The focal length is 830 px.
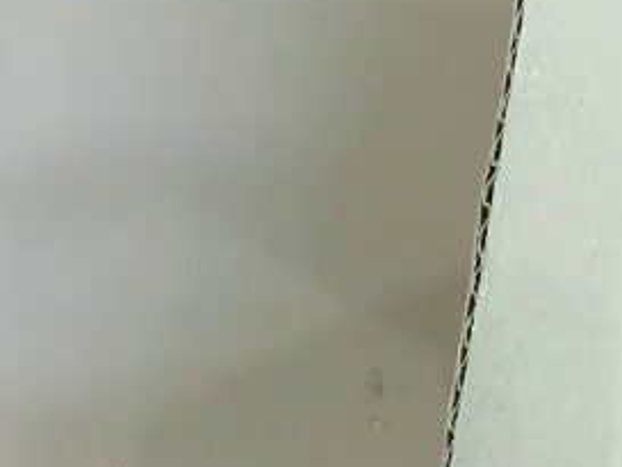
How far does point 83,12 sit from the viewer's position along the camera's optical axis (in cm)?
28.4

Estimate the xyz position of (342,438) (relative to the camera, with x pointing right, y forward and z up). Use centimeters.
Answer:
(1.1, 28.8, -7.3)

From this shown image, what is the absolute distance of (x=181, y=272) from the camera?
0.283m

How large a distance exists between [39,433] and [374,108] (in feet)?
0.546

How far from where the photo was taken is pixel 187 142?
0.287m

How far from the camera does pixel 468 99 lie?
30.3 cm

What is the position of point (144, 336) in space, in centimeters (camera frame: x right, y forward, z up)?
(-5.7, 28.0, -3.5)

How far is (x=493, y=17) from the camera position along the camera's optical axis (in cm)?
30.7

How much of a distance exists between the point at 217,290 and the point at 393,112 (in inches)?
3.54

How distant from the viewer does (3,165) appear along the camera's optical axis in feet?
0.906

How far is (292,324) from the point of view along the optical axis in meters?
0.288

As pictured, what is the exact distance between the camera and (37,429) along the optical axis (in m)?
0.272

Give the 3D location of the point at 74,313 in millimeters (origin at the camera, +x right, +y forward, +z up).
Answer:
(-82, 277, -27)

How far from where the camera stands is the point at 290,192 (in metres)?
0.291

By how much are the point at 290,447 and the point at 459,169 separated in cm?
11.8

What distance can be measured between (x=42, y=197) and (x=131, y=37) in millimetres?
65

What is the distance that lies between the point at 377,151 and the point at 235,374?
9.4 centimetres

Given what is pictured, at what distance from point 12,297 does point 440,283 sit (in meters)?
0.153
